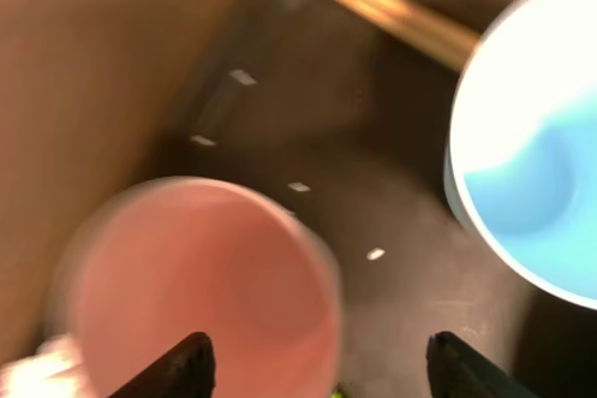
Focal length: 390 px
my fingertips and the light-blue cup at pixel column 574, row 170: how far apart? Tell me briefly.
Measured from the fingertips, the light-blue cup at pixel column 574, row 170 is 13.1 cm away.

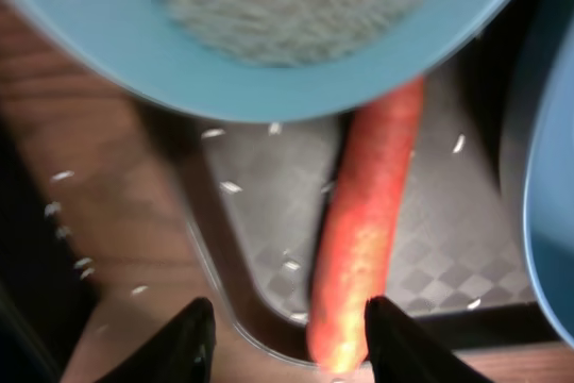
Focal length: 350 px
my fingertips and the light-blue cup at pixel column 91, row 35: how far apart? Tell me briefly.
Measured from the fingertips, the light-blue cup at pixel column 91, row 35 is 8.4 cm away.

